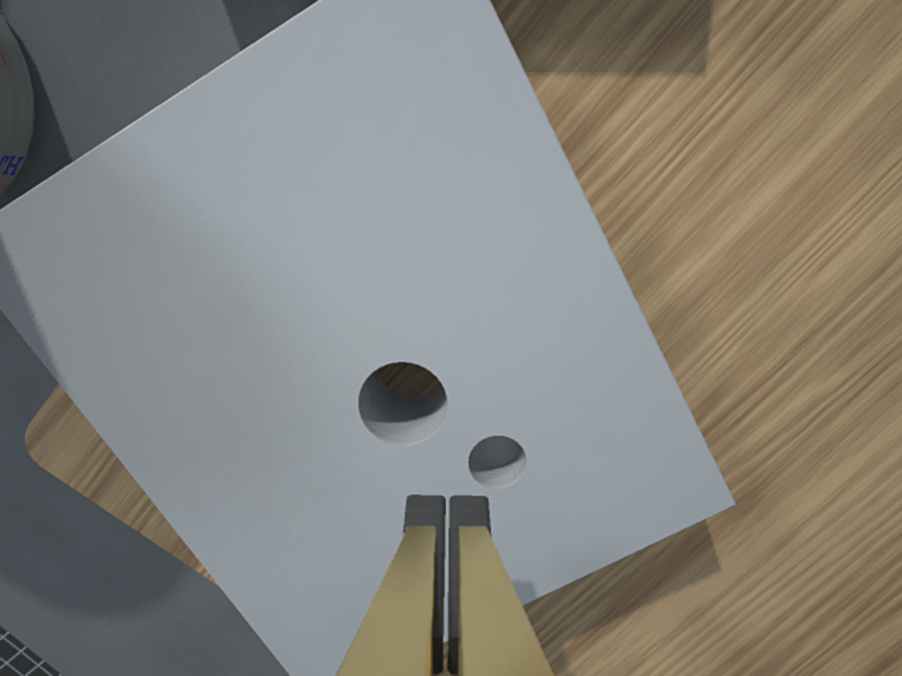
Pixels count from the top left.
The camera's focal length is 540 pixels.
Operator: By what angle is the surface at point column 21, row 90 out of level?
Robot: 90°
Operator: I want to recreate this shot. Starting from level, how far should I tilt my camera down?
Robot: 76°
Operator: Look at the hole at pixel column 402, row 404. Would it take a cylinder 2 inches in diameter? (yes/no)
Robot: no
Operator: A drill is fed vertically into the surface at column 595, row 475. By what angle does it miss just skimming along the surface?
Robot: 90°
